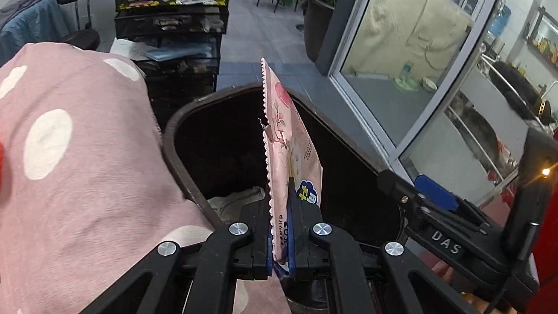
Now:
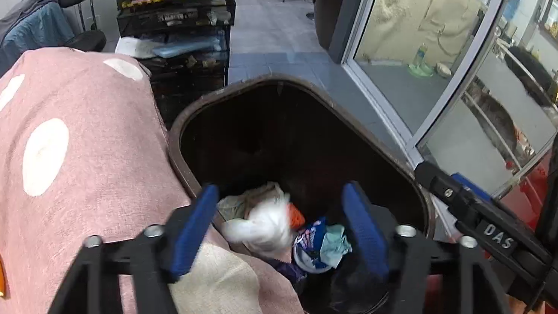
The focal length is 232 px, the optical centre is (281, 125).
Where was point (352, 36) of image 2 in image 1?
[340, 49]
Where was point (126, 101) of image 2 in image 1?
[125, 99]
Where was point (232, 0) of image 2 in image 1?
[226, 9]
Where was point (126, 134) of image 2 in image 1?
[126, 128]
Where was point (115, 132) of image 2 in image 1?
[117, 125]
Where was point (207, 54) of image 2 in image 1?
[198, 60]
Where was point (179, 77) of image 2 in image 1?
[170, 81]
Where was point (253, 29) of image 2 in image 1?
[242, 38]
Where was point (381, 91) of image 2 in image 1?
[366, 103]
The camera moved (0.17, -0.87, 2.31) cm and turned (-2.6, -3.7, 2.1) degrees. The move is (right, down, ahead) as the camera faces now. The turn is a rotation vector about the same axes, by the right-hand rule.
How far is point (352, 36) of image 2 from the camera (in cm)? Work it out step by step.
Match in image 1: (340, 49)
Lens distortion: too large to triangulate
Depth ≈ 144.8 cm
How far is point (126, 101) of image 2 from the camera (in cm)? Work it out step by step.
Match in image 1: (125, 99)
Lens distortion: too large to triangulate
Depth ≈ 20.4 cm
